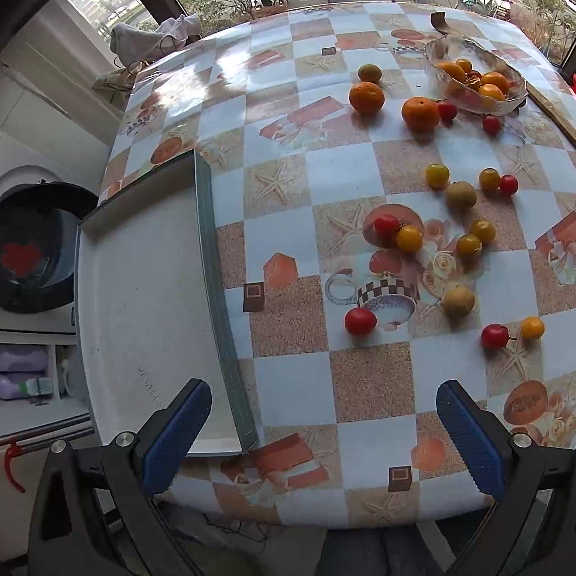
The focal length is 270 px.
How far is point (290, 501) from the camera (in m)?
0.203
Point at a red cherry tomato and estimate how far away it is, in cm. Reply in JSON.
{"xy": [493, 336], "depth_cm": 18.5}
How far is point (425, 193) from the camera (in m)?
0.221
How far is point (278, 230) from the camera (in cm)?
23.7
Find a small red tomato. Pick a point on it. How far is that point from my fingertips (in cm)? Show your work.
Where the fingertips would meet: at (322, 374), depth ≈ 13.1 cm
Small red tomato: at (360, 321), depth ≈ 20.4 cm
Ahead = object depth − fingertip depth = 20.4 − 13.1 = 7.3 cm
Right of the fingertips ≈ 2.9 cm
Down from the fingertips ≈ -2.1 cm
Total distance = √(ahead² + right² + down²) = √(7.3² + 2.9² + (-2.1)²) = 8.1 cm
